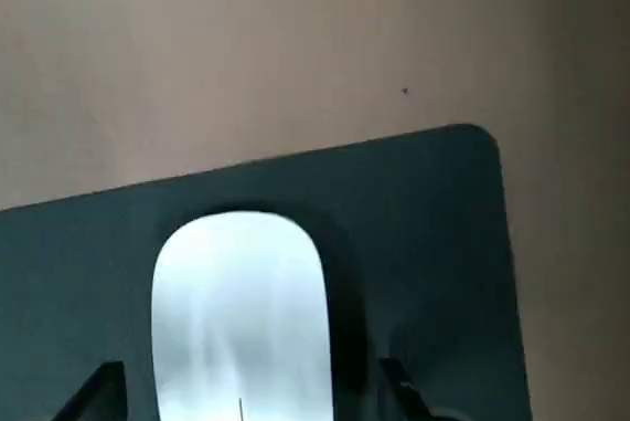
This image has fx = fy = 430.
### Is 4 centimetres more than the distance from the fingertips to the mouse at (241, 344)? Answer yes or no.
yes

